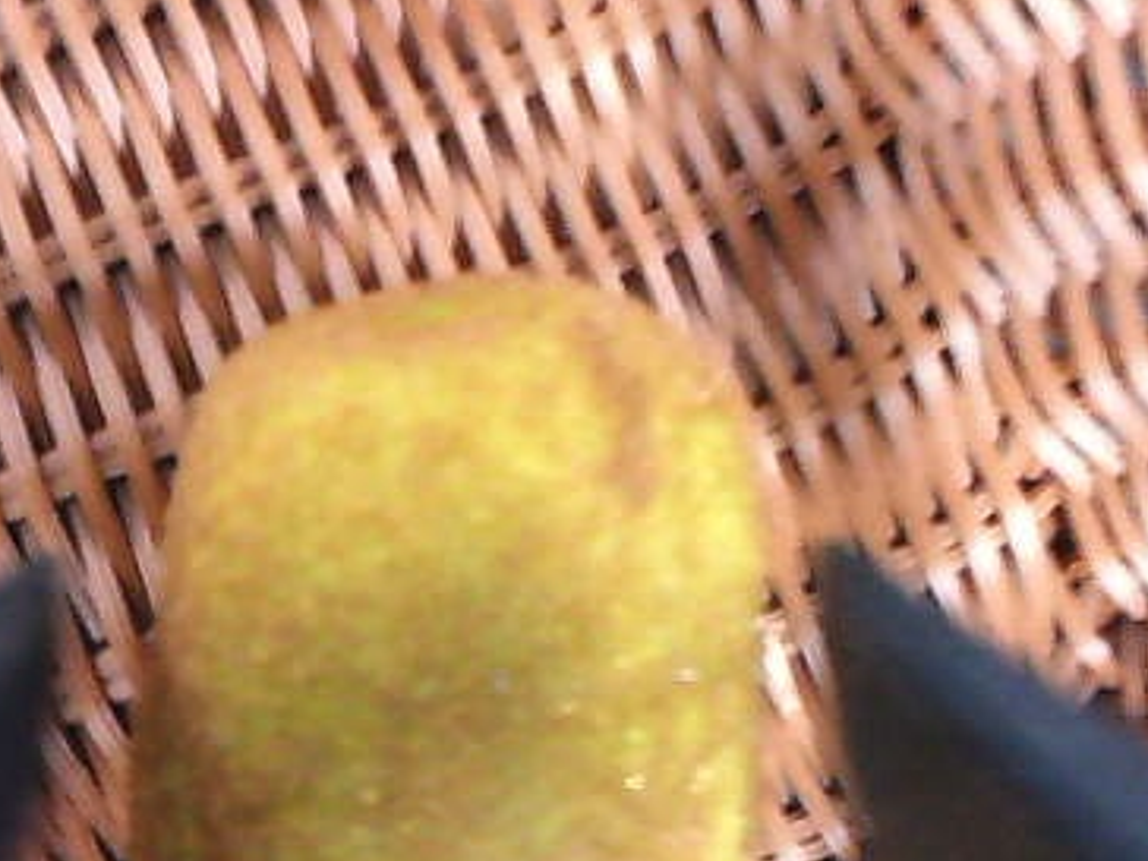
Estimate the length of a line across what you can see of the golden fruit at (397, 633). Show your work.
Actual span ≈ 4.5 cm
Edge pixels: (159, 633), (761, 633)
Span in the image = 761 - 159 = 602 px
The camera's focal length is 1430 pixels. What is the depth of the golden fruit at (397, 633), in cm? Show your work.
Depth = focal length * actual span / span in the image = 1430 * 4.5 / 602 = 10.7 cm
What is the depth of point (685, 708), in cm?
10.3
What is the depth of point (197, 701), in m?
0.10
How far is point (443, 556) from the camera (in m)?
0.10
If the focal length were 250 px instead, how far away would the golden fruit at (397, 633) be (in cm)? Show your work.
Depth = focal length * actual span / span in the image = 250 * 4.5 / 602 = 1.9 cm
